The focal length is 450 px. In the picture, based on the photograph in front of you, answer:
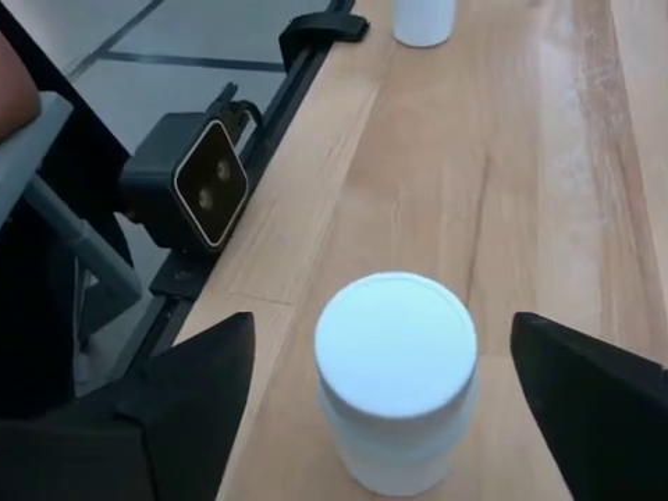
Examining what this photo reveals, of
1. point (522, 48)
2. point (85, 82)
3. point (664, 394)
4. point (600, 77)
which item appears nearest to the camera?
point (664, 394)

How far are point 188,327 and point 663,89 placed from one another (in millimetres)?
283

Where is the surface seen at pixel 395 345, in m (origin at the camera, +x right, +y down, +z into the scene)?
(0.014, 0.021, 0.098)

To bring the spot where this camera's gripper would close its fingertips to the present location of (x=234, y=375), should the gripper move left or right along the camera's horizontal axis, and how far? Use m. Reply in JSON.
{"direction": "left", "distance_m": 0.031}

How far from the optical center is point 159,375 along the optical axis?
7.1 centimetres

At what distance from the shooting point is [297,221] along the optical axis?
0.712 ft

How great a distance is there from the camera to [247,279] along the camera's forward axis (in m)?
0.200

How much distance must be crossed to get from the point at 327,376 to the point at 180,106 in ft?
6.136

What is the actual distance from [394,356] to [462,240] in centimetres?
11.6

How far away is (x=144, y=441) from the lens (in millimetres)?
59

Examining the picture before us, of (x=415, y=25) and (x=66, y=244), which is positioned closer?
(x=415, y=25)

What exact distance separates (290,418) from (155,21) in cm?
262.1

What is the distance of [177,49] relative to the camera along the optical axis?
2071mm

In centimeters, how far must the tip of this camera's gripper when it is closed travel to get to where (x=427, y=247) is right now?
9.8

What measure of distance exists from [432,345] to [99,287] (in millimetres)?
733

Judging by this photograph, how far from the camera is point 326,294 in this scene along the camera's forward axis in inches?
7.48

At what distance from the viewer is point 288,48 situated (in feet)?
1.077

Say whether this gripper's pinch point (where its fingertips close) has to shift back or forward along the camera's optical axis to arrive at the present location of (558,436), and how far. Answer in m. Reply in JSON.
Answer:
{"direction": "back", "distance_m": 0.023}

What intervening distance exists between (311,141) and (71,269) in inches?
21.25

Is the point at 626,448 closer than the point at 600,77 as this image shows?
Yes

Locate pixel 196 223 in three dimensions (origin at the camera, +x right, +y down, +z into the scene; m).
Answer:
(-0.058, -0.011, 0.189)

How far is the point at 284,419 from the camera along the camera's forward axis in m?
0.160

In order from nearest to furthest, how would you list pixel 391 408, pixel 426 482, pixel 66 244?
pixel 391 408 < pixel 426 482 < pixel 66 244

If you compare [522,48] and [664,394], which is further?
[522,48]

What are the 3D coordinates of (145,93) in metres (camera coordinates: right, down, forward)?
(-0.777, -0.645, 1.848)

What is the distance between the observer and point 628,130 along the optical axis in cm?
23.3

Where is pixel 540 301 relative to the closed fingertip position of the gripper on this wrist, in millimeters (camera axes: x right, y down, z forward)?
(71, 1, 68)
